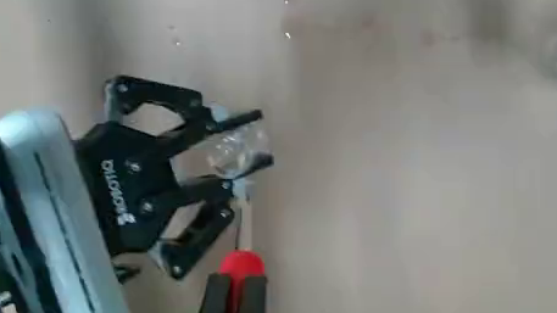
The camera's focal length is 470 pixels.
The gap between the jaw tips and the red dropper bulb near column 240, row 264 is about 1 cm.
